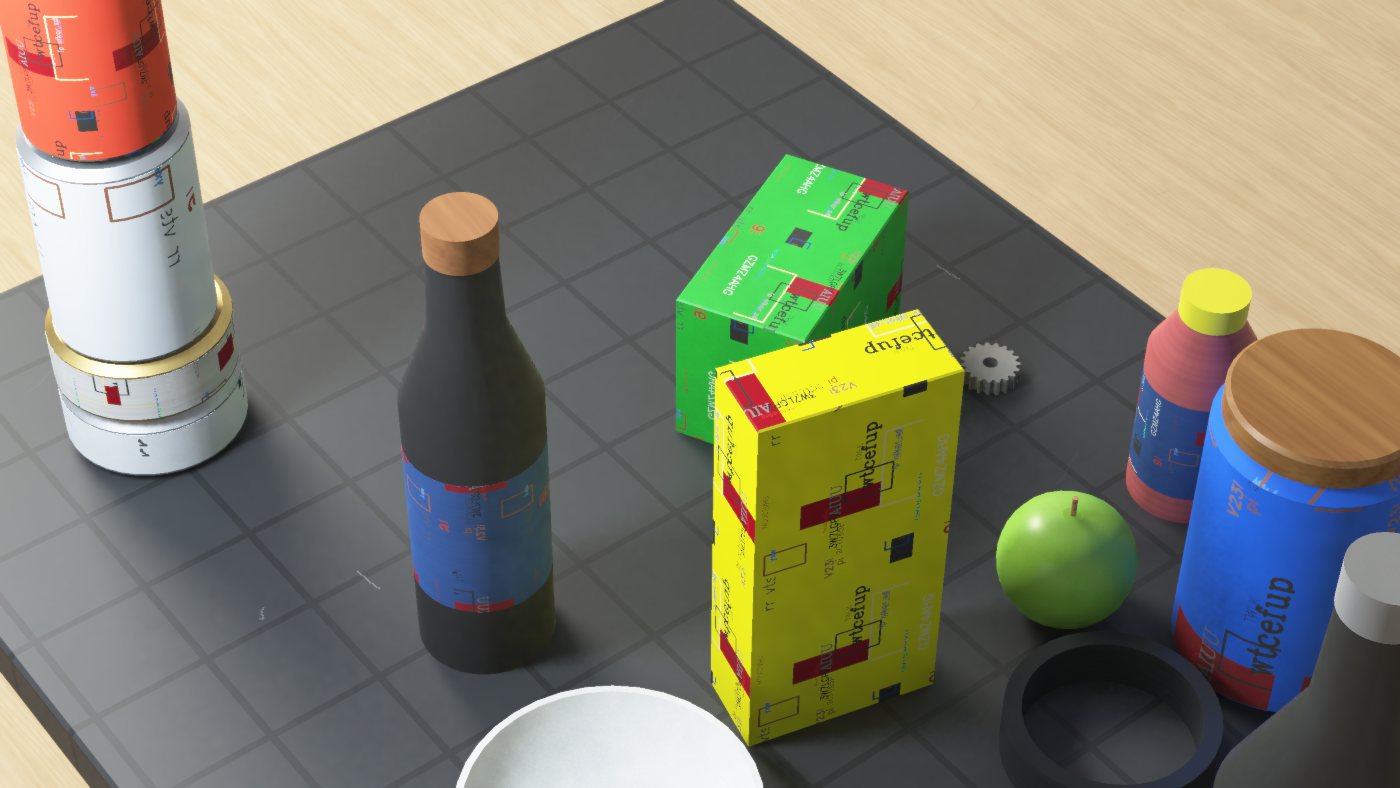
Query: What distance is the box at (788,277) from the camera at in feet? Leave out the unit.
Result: 4.0
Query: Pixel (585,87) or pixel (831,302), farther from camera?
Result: pixel (585,87)
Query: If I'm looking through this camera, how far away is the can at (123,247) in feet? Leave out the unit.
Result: 3.8
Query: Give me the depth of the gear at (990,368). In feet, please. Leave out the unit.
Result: 4.2
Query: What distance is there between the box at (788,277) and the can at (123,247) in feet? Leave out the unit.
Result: 1.0
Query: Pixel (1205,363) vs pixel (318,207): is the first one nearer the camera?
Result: Yes.
